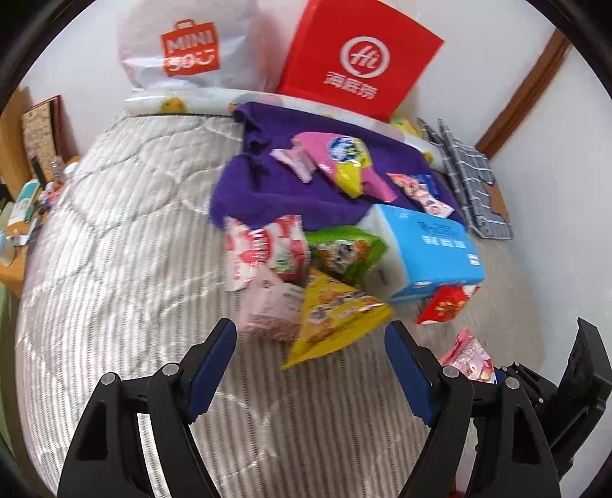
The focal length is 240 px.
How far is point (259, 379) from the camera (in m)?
0.153
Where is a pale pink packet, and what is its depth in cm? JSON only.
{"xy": [271, 308], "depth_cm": 16.6}
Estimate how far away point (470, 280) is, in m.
0.219
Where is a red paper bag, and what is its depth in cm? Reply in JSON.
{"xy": [334, 71], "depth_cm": 30.9}
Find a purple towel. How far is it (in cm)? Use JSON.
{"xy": [253, 192], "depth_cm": 19.2}
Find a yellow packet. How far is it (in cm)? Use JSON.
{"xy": [339, 313], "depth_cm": 13.7}
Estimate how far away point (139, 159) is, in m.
0.213
